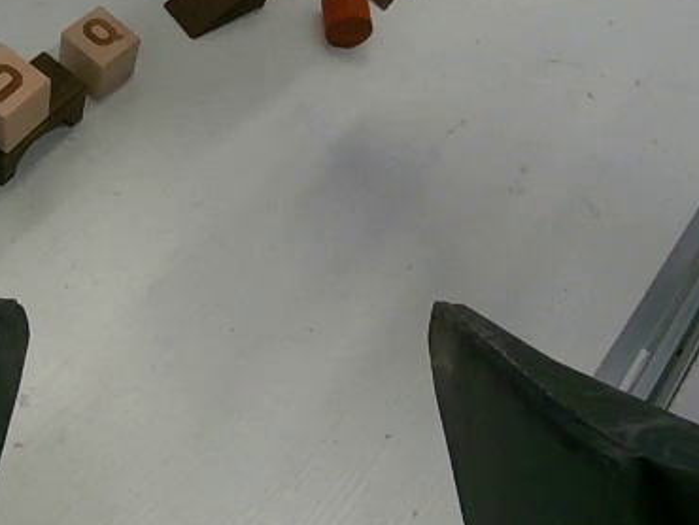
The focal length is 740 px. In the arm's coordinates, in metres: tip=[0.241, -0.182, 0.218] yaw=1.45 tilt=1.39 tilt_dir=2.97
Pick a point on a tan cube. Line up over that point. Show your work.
Tan cube: at (0, 91)
Where the gripper would land: (106, 489)
Error right in the image ≈ -0.069 m
Error up in the image ≈ 0.153 m
Image right, in the arm's axes = (cos(yaw), sin(yaw)) = (cos(1.45), sin(1.45)) = (0.121, 0.993)
Image up, in the arm's axes = (-sin(yaw), cos(yaw)) = (-0.993, 0.121)
Move = error right × image right + error up × image up = -0.069 × (0.121, 0.993) + 0.153 × (-0.993, 0.121) = (-0.160, -0.050) m
Goal = tip + move = (0.241, -0.182) + (-0.160, -0.050) = (0.081, -0.232) m
Distance to move = √((-0.160)² + (-0.050)²) = 0.168 m
Lined up before moving (within 0.02 m)? 0.168 ≥ 0.02, so no
